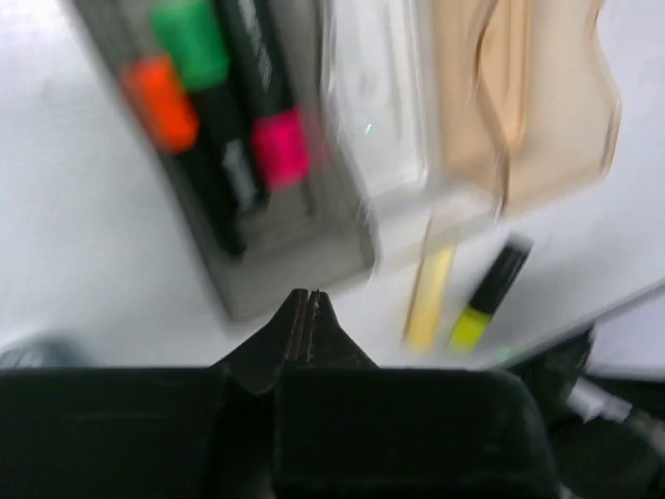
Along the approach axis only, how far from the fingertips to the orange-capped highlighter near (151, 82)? 0.079 m
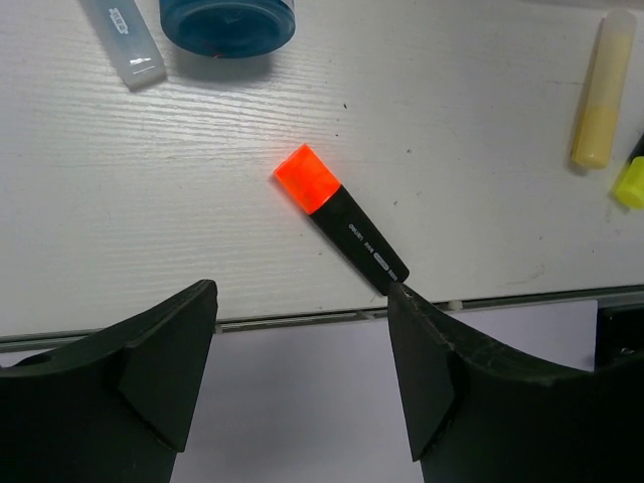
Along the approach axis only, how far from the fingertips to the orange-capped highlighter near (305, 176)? 0.092 m
